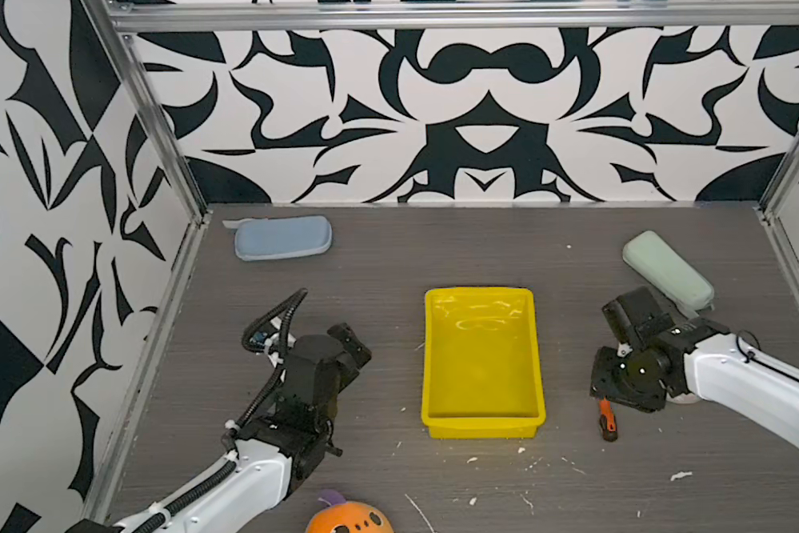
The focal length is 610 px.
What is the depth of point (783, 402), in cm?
53.4
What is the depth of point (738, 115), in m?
1.129
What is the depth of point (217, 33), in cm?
99.8
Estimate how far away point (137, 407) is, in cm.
101.0
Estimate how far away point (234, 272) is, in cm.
114.0
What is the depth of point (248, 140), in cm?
116.0
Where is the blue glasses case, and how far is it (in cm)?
(281, 237), 114.6 cm
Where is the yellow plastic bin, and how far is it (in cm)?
(482, 377), 99.3 cm
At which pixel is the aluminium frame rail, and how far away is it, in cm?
(117, 16), 93.9 cm
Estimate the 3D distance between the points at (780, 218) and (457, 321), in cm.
72.9
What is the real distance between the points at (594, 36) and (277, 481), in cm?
82.8
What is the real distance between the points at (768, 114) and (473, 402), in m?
0.760
